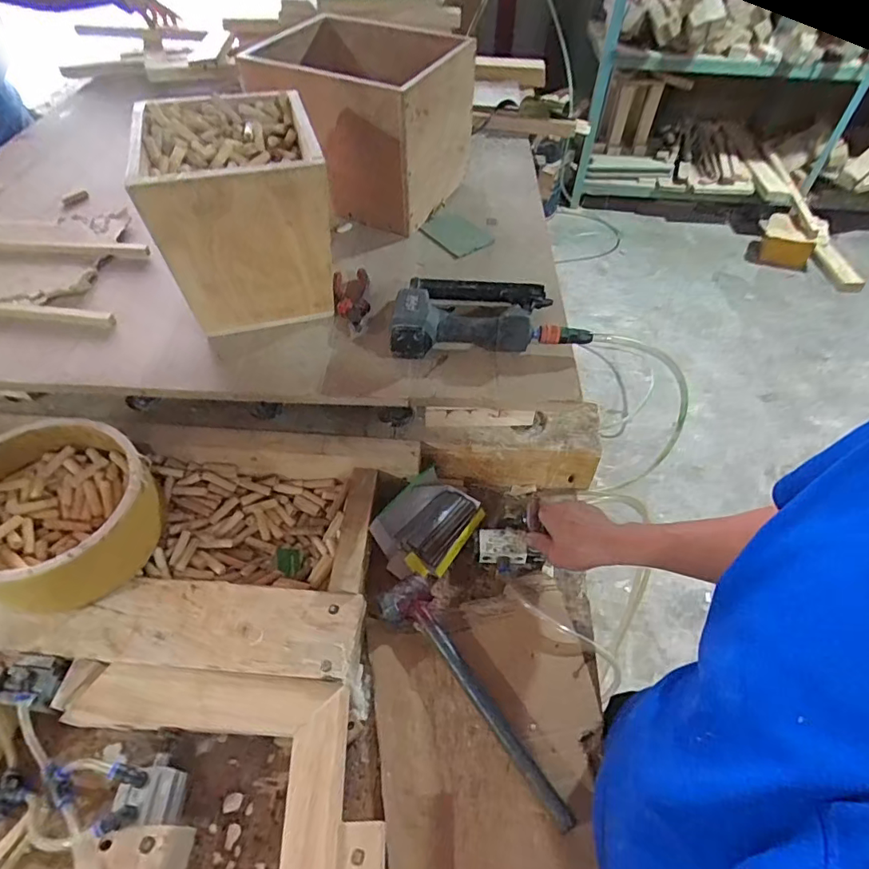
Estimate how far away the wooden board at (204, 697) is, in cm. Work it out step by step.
Opposite edges: (76, 695), (348, 708)
Real size ≈ 31.4 cm
Size in pixels = sqrt((348 - 76)^2 + (708 - 695)^2) = 272 px
Focal length ≈ 510 px
Depth = focal length * real size / size in pixels = 510 * 31.4 / 272 = 58.9 cm
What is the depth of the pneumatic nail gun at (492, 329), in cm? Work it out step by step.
Opposite edges: (389, 335), (593, 335)
Real size ≈ 30.1 cm
Size in pixels = 593 - 389 = 204 px
Depth = focal length * real size / size in pixels = 510 * 30.1 / 204 = 75.2 cm
